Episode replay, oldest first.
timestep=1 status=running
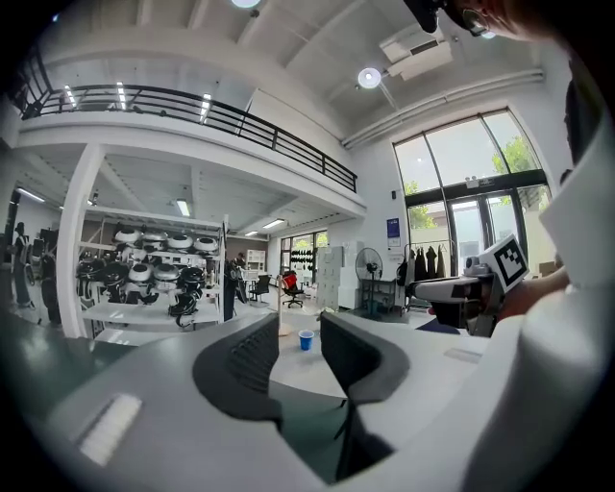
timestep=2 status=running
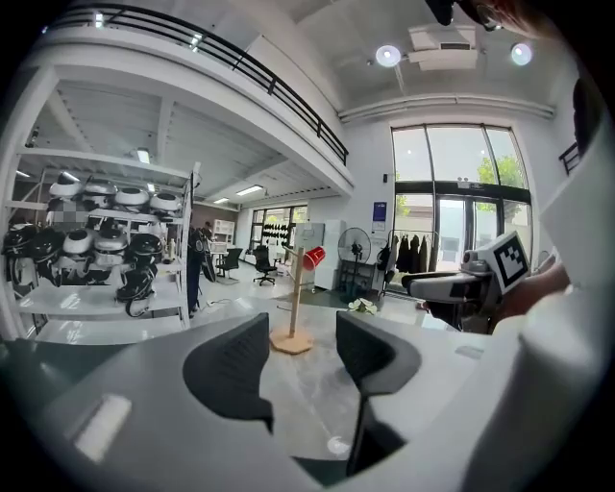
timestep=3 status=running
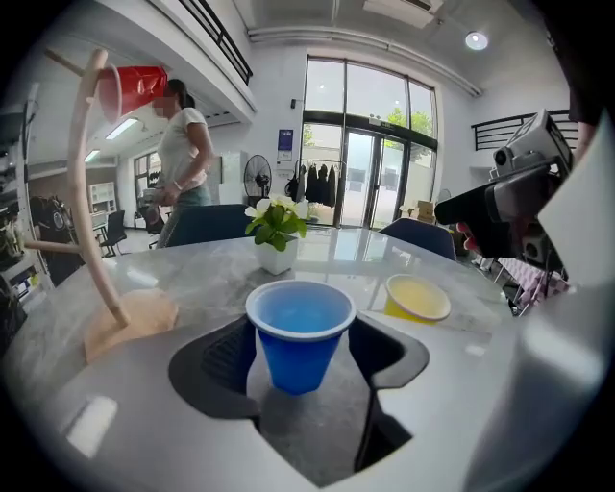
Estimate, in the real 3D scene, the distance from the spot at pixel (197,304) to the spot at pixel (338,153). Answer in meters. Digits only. 3.59
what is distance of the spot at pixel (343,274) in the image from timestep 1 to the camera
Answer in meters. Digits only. 3.58
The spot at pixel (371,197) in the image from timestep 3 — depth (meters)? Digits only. 3.22
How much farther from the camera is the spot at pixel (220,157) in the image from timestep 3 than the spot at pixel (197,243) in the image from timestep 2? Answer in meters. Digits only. 0.74
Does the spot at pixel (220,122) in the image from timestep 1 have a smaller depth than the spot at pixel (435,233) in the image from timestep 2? yes
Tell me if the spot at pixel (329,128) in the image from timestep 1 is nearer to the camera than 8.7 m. yes
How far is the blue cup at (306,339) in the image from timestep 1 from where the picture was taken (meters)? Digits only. 0.60
